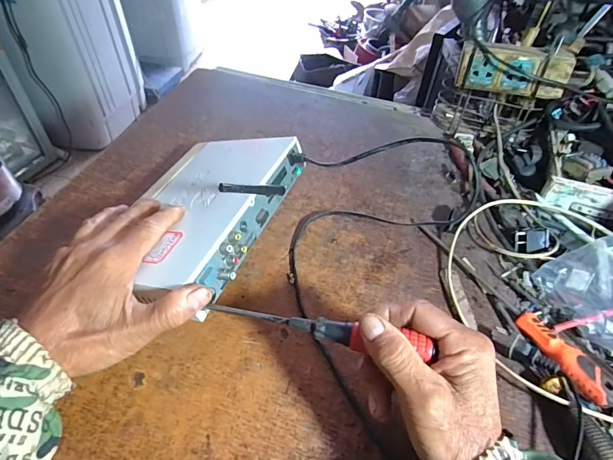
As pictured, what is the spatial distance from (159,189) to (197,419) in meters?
0.23

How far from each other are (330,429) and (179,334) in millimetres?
155

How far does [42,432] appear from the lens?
24.8 centimetres

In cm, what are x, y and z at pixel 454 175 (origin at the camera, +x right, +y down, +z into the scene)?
(20.6, -7.7, 54.8)

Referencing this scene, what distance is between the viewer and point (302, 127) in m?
0.60

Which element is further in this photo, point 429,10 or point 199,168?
point 429,10

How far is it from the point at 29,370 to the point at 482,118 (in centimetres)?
62.7

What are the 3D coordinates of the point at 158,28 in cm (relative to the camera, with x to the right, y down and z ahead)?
(-85.1, -116.3, 225.9)

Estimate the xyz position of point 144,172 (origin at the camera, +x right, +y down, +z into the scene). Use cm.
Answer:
(-20.7, -7.3, 50.1)

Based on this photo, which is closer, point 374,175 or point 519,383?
point 519,383

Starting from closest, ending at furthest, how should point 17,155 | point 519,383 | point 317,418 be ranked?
point 317,418 → point 519,383 → point 17,155

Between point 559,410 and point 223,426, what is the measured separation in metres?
0.27

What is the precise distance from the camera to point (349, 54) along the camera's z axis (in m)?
2.49

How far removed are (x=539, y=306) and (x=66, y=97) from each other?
1.83 meters

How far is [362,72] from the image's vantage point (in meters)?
1.89

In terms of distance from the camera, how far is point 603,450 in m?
0.29

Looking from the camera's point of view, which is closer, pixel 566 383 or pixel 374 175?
pixel 566 383

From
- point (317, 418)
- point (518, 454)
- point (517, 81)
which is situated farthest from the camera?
point (517, 81)

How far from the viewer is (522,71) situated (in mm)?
510

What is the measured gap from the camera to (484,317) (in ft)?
1.29

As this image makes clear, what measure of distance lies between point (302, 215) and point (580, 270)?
0.30m

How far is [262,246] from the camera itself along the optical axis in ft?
1.43

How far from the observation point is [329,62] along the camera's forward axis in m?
2.29
